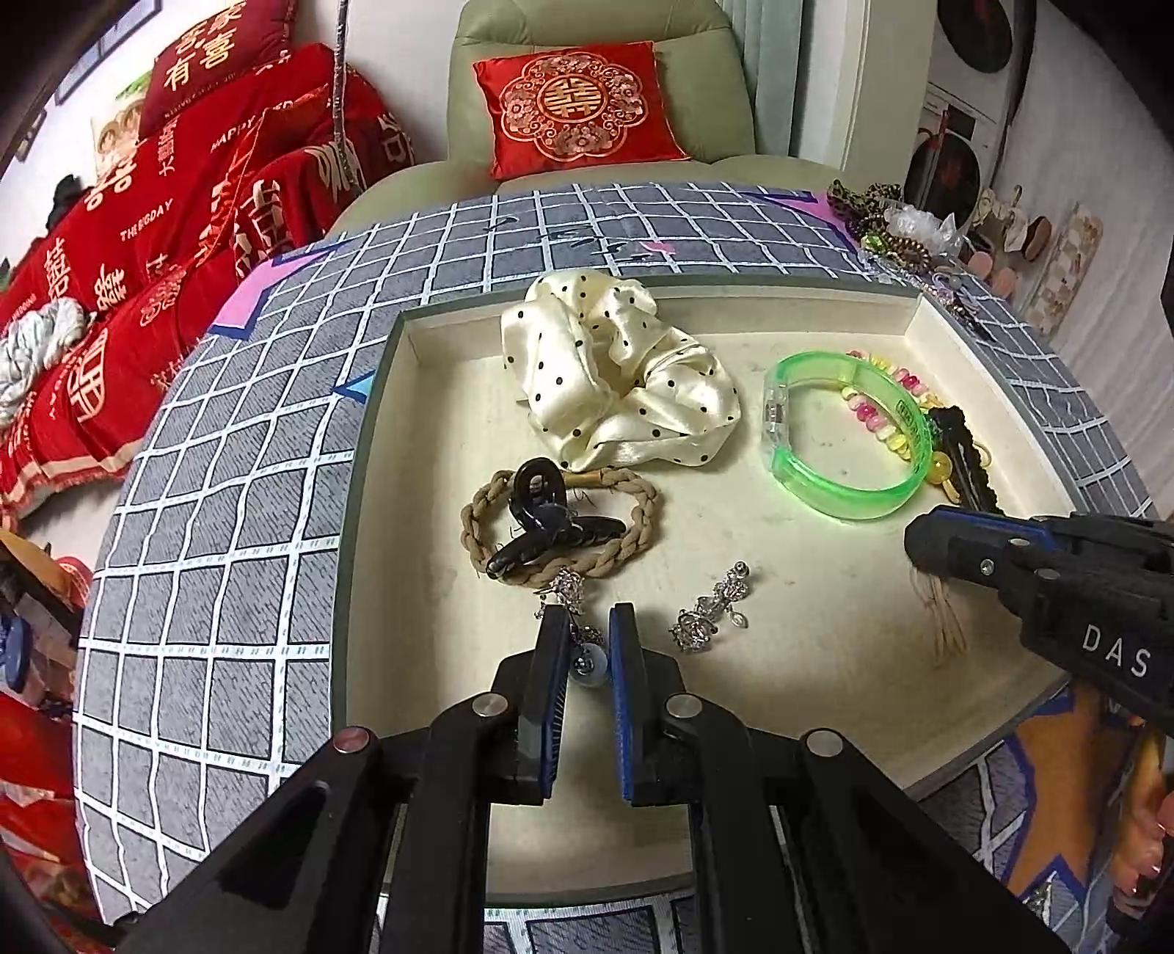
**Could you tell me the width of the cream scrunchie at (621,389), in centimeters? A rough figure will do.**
about 8 centimeters

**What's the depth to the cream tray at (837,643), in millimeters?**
about 125 millimeters

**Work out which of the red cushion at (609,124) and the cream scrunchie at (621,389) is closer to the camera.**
the cream scrunchie

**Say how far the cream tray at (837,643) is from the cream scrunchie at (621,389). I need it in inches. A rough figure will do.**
about 4 inches

